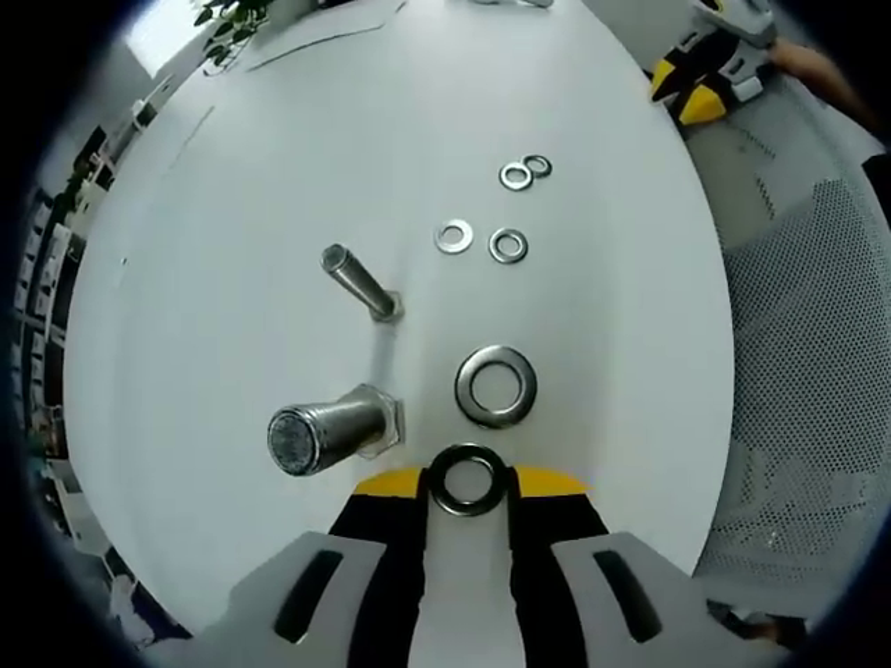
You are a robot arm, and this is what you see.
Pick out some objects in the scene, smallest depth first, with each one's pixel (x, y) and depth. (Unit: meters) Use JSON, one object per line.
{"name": "large silver bolt", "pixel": [366, 420], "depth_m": 0.099}
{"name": "large silver bolt", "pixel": [383, 305], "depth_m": 0.120}

